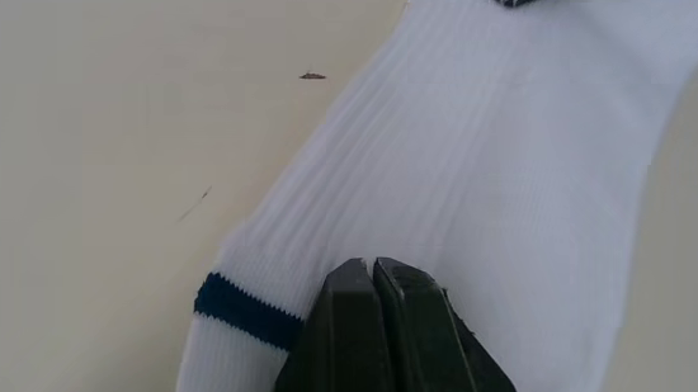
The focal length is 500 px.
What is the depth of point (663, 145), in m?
0.13
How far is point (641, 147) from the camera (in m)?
0.13
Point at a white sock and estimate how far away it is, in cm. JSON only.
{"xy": [482, 159], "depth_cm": 11.5}
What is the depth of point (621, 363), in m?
0.10
